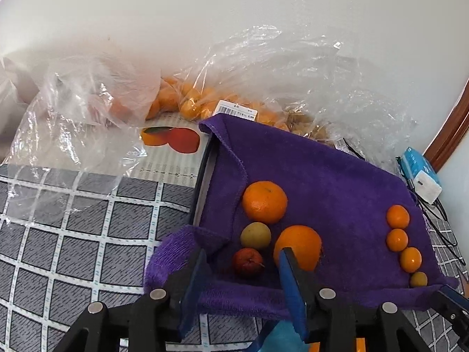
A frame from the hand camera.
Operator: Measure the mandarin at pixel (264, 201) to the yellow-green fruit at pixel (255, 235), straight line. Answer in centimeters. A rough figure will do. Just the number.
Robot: 3
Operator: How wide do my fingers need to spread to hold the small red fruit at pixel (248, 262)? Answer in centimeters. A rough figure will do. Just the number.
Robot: 2
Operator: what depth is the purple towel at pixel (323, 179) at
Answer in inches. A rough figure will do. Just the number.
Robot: 11
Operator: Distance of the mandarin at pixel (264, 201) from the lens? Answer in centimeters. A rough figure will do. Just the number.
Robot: 19
